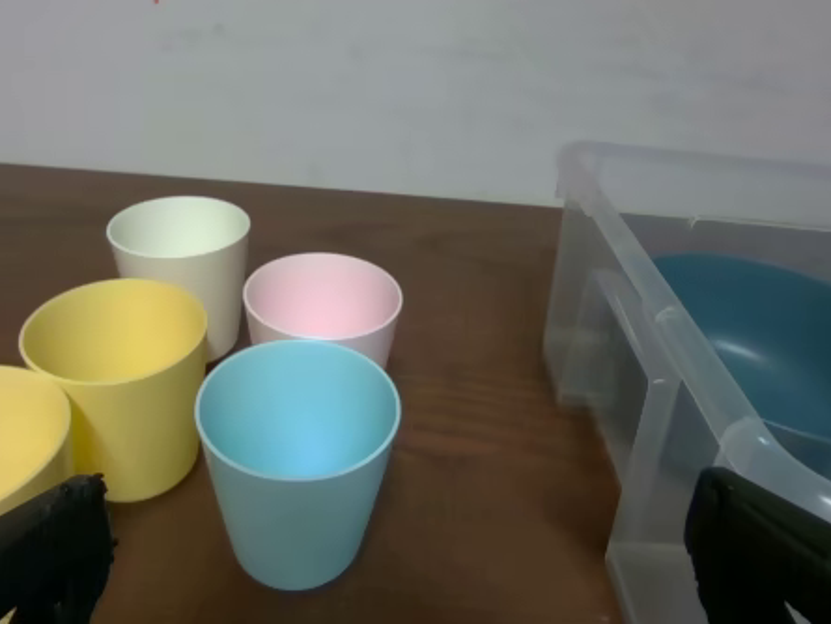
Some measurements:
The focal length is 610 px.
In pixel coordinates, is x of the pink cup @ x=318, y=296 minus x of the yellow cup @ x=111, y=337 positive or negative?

Positive.

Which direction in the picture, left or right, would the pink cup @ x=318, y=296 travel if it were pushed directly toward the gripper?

Right.

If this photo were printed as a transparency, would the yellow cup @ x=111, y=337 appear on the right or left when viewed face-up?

Left.

